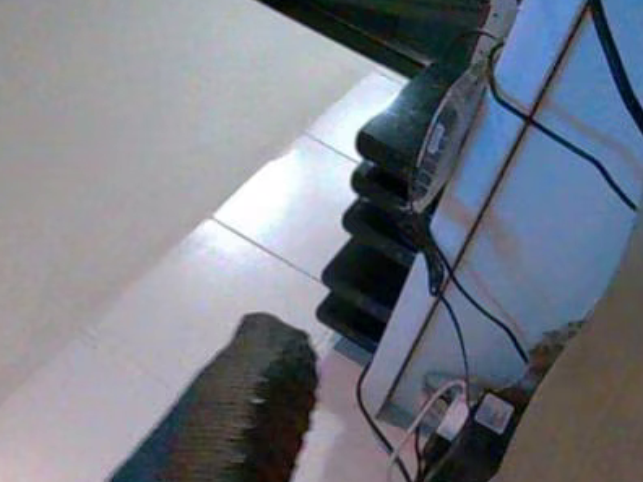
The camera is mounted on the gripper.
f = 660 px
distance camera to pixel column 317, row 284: 103 cm.
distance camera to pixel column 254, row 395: 8 cm.
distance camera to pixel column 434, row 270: 51 cm.
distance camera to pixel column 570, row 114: 48 cm.
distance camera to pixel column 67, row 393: 87 cm.
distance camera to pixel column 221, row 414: 7 cm.
